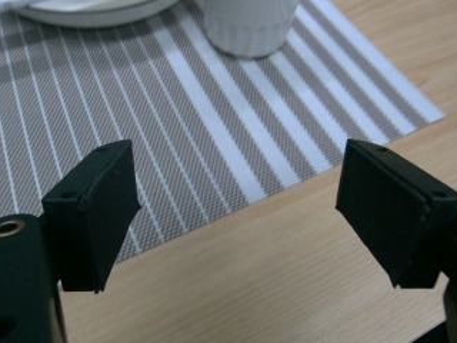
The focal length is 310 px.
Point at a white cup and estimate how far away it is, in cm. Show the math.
Position in the image: (247, 25)
Edges: (206, 29), (289, 29)
Apparent span = 289 − 206 = 83 px
True span ≈ 5.7 cm
Depth = focal length × true span / apparent span = 310 × 5.7 / 83 = 21.3 cm
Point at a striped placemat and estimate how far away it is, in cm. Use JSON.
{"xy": [42, 90], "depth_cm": 20.3}
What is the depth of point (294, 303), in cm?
15.0
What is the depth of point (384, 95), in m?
0.215
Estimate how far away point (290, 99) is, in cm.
20.9
